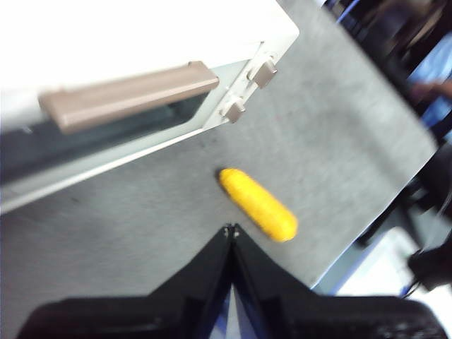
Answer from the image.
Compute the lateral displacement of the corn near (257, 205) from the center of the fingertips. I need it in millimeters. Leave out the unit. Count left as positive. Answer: -35
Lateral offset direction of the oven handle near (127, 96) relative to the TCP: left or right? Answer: left
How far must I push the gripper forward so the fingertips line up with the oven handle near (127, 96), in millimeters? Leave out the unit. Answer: 118
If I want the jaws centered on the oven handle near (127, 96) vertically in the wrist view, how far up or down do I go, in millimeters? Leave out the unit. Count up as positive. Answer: 41
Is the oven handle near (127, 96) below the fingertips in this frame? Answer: no
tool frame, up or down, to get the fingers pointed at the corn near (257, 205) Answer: down
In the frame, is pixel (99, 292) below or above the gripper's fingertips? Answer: below
